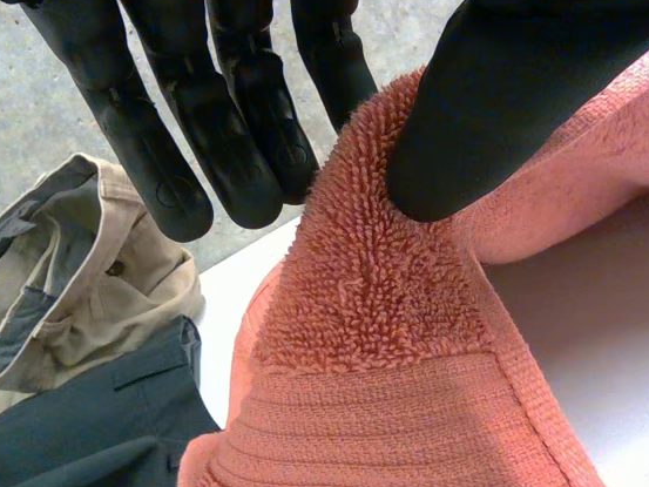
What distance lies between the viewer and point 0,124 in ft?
1.707

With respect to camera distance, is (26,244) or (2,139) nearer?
(26,244)

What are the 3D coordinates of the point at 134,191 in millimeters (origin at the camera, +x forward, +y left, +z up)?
(376, 158, 43)

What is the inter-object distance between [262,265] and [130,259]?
0.168 m

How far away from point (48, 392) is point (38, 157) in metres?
0.322

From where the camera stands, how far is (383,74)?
70.7cm

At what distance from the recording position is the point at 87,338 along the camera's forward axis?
0.396 metres

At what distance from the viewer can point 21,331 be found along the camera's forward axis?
38.1cm

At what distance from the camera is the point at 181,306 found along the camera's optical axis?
0.450 m

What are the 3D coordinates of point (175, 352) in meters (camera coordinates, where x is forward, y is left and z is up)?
(0.349, 0.114, -0.083)

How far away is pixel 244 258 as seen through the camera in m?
0.623

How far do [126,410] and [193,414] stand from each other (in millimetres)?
46

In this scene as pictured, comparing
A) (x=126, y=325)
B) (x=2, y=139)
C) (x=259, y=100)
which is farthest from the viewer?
(x=2, y=139)

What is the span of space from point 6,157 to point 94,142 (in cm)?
10.0

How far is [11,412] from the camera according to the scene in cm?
33.0

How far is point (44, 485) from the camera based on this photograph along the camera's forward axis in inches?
7.31

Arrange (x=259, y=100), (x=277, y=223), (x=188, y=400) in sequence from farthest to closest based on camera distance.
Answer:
(x=277, y=223) > (x=188, y=400) > (x=259, y=100)

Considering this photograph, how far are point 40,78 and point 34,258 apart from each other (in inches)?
10.42

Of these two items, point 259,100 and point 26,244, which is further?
point 26,244

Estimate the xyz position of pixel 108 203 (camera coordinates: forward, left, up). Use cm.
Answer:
(34.4, 16.5, 3.1)

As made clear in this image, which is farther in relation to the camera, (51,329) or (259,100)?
(51,329)

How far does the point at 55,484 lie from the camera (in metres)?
0.187

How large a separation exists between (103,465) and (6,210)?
242 millimetres
